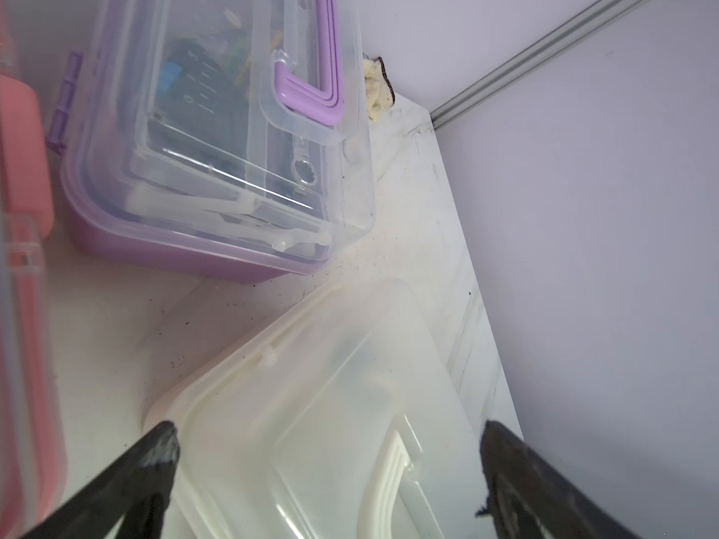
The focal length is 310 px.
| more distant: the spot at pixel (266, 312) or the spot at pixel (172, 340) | the spot at pixel (266, 312) |
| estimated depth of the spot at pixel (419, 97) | 0.65 metres |
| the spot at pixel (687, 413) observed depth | 0.53 metres |
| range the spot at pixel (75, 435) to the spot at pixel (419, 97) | 0.70 metres |
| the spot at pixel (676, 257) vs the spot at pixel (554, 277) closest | the spot at pixel (676, 257) |
